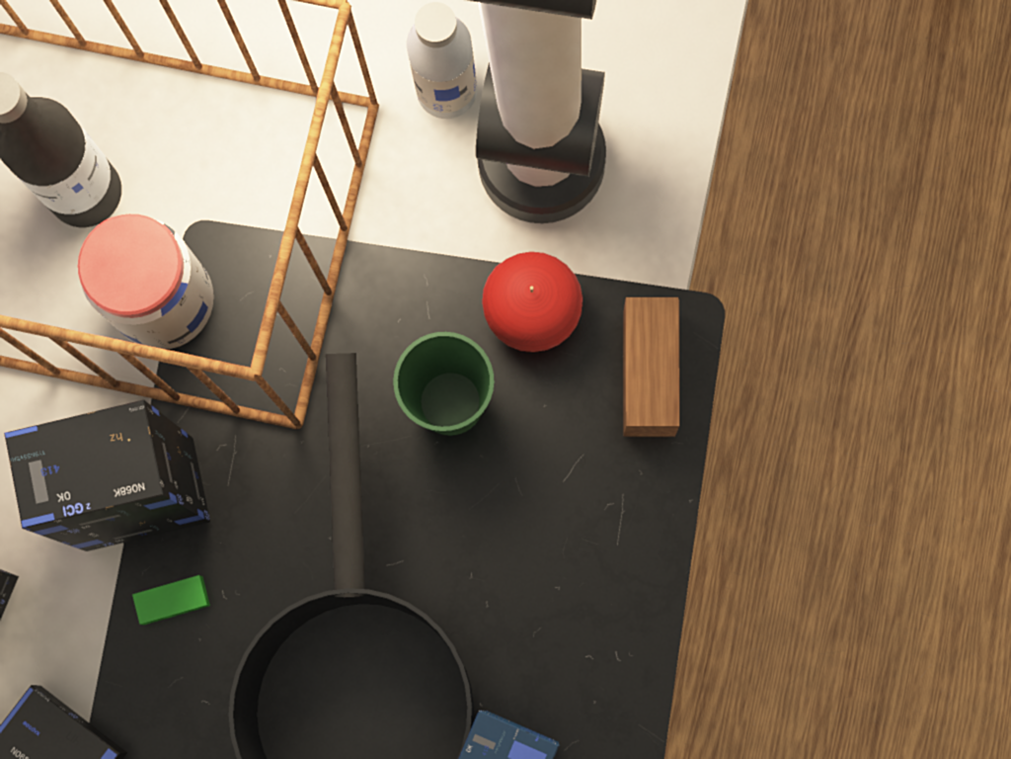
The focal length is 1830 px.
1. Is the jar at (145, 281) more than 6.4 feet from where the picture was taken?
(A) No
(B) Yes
A
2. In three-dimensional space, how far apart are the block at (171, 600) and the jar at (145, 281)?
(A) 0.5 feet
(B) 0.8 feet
B
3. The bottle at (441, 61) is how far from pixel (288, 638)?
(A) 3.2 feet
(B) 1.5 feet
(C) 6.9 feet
B
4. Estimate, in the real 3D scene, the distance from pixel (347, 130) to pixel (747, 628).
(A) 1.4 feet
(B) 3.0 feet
B
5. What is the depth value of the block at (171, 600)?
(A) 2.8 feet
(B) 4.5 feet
B
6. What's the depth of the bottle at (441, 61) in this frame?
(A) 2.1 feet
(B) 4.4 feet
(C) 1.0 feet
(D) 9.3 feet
B
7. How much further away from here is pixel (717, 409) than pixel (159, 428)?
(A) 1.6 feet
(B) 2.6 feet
B
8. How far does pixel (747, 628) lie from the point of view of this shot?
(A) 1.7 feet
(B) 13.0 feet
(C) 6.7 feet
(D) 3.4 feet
C
